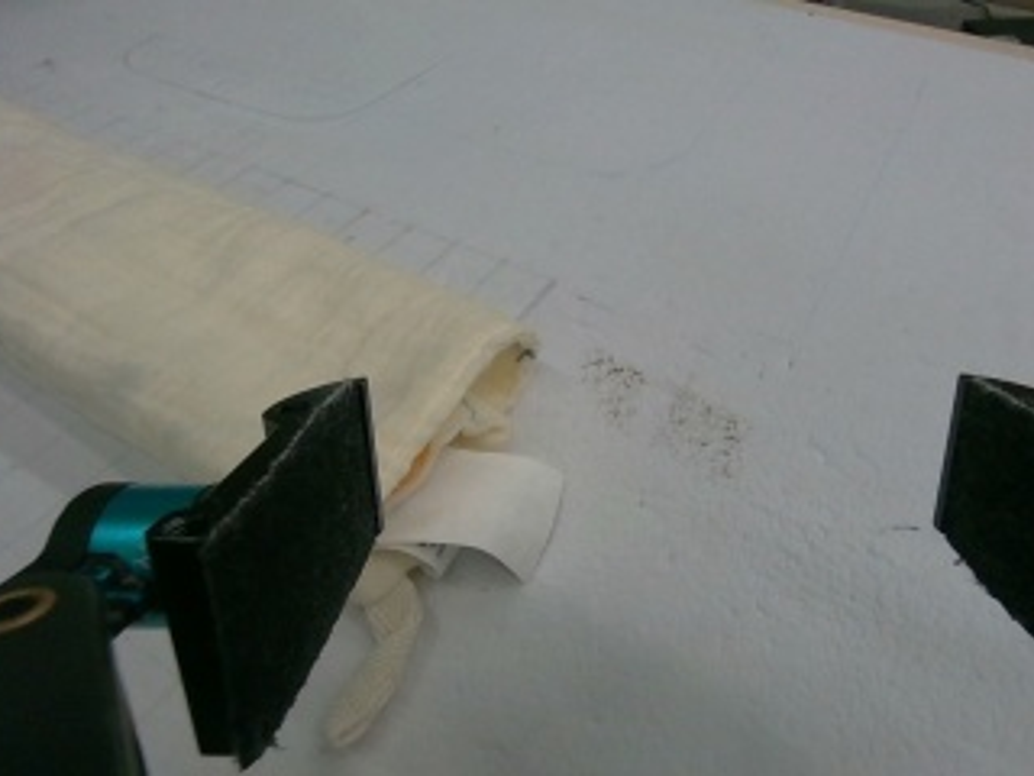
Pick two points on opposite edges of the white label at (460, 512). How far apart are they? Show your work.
Actual size ≈ 3.5 cm
Edges: (398, 507), (553, 520)
Apparent size = √((553 − 398)² + (520 − 507)²) = 156 px
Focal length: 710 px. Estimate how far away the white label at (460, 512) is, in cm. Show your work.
Depth = focal length × actual size ÷ apparent size = 710 × 3.5 ÷ 156 = 15.9 cm
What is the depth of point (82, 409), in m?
0.181
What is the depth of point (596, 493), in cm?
16.9
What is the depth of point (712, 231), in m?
0.241
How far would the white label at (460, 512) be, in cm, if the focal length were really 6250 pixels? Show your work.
Depth = focal length × actual size ÷ apparent size = 6250 × 3.5 ÷ 156 = 140.2 cm
